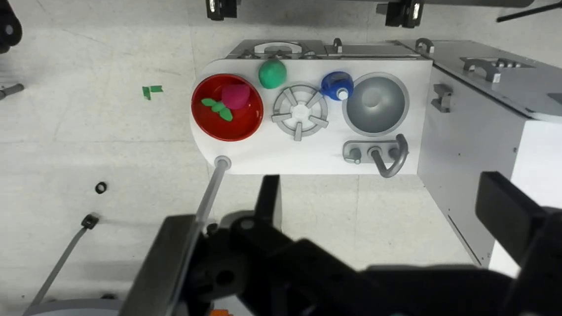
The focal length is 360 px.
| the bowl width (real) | 0.158 metres |
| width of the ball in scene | 0.063 metres |
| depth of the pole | 0.837 metres |
